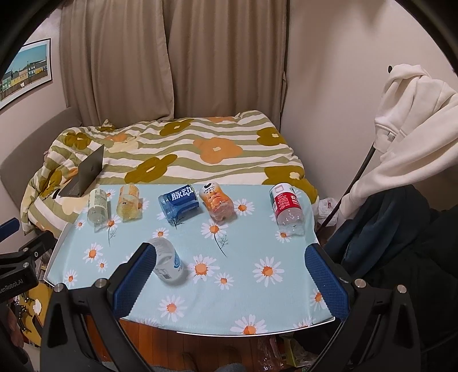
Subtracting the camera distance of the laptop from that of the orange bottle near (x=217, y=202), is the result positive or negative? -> negative
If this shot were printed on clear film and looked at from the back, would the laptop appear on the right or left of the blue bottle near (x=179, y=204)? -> right
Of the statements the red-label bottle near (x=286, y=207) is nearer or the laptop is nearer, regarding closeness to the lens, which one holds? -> the red-label bottle is nearer
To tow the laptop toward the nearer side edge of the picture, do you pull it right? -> no
